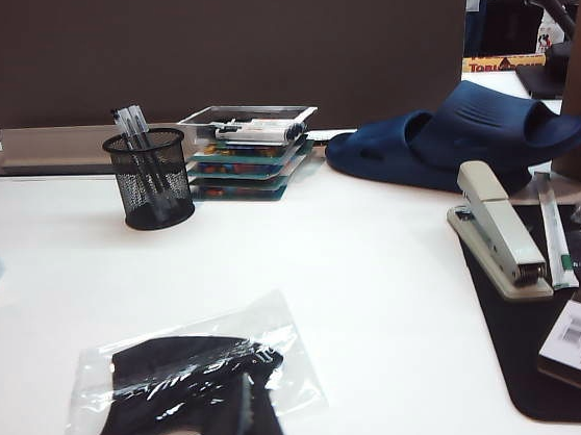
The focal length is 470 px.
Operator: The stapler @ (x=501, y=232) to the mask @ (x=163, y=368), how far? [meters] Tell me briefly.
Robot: That's roughly 0.284 m.
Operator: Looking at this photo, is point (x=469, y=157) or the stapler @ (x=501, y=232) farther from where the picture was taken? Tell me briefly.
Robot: Point (x=469, y=157) is more distant.
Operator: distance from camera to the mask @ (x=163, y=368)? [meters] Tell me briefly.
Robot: I'd estimate 0.345 m.
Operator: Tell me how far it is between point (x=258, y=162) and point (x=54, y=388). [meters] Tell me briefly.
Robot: I'd say 0.353 m.
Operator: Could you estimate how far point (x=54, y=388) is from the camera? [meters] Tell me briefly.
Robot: Maybe 0.341 m.
